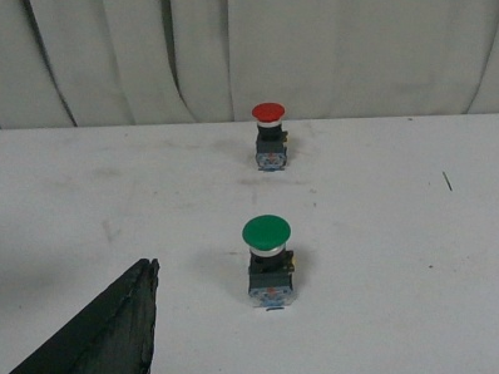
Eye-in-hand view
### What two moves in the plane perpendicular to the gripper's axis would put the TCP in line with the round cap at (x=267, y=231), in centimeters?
3.5 cm left, 18.4 cm down

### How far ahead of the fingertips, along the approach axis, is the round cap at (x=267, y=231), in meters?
About 0.233 m

